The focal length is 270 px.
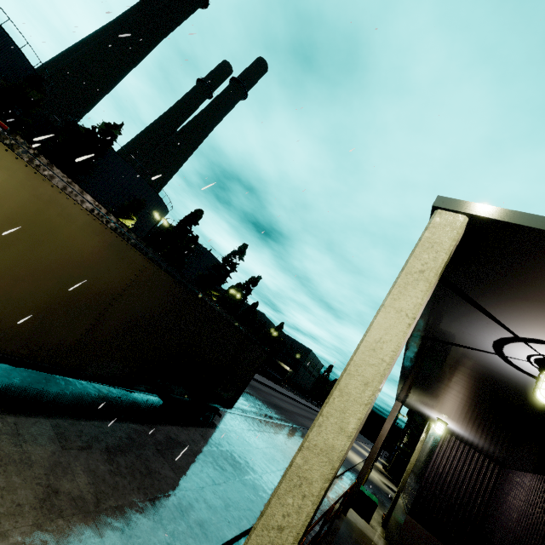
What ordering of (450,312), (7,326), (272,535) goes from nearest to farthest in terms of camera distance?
(272,535) → (450,312) → (7,326)

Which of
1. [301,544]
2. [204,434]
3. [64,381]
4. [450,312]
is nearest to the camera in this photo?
[450,312]

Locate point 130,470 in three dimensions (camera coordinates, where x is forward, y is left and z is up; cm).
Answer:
(535, 278, -389)

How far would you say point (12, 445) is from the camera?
4133 millimetres

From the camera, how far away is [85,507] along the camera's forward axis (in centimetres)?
402

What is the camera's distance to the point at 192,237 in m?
45.3

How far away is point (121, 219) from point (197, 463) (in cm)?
3399

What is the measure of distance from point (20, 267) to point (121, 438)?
4314 millimetres

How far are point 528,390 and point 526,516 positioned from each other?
263 inches

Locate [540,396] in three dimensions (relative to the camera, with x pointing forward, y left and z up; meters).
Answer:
(3.04, -2.99, -1.38)

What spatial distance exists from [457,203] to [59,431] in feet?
23.2

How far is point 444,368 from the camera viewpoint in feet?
17.3

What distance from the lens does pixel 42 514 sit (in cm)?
353

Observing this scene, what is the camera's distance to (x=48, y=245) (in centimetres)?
417

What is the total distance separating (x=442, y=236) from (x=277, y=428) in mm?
19364

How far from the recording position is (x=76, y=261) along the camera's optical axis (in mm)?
4551

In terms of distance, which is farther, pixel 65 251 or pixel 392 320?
pixel 65 251

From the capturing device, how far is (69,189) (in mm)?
4086

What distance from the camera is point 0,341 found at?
4.17 m

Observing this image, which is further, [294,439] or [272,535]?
[294,439]

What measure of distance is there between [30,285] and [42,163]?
6.03ft

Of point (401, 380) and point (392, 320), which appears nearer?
point (392, 320)

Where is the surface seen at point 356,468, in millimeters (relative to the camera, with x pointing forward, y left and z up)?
(27688, -8523, -19944)
